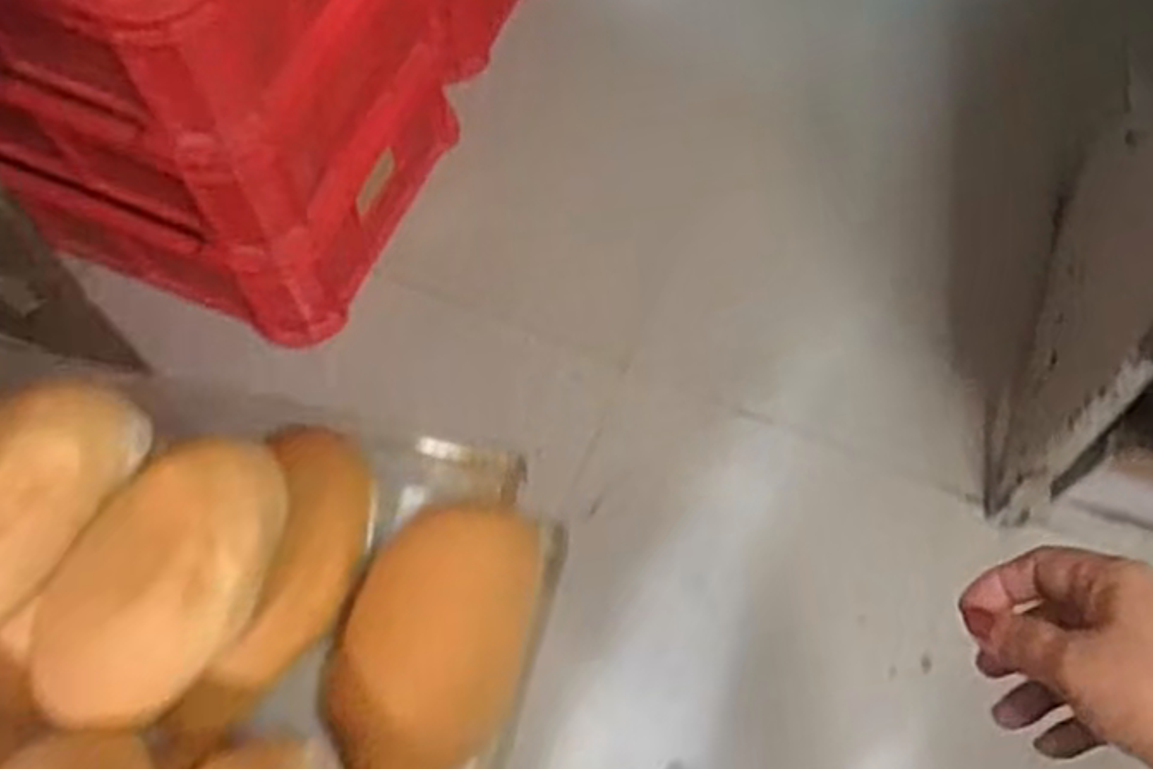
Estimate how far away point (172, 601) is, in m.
0.569
